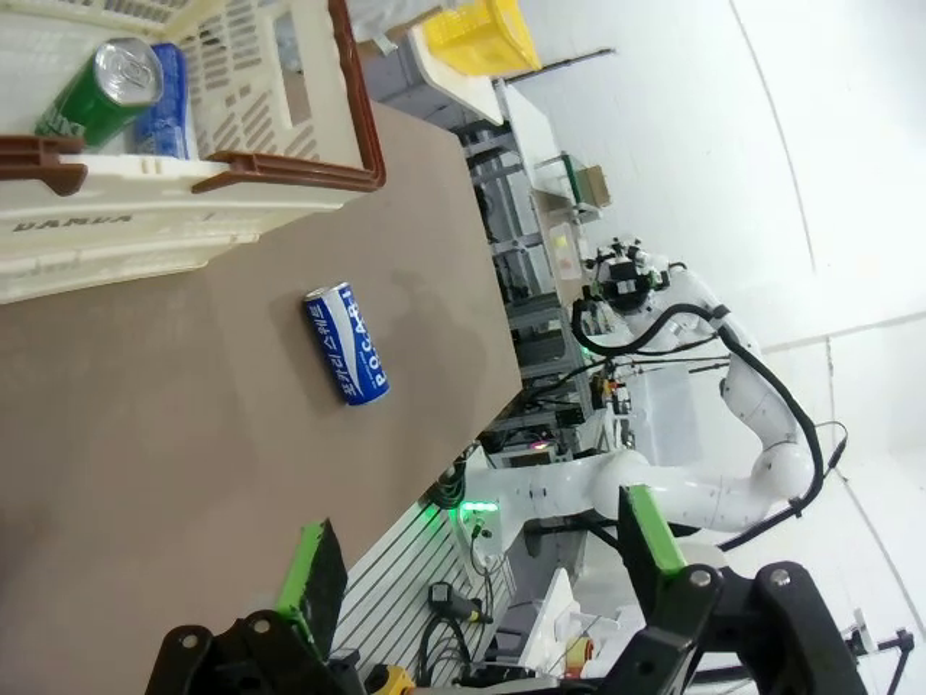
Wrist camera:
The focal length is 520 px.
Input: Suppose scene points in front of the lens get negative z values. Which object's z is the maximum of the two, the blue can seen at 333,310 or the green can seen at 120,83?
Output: the green can
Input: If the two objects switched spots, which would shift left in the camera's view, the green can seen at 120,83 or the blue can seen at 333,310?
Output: the blue can
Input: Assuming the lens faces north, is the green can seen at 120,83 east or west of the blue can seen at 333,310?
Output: west
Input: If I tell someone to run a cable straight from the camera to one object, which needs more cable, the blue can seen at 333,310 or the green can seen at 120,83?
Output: the blue can
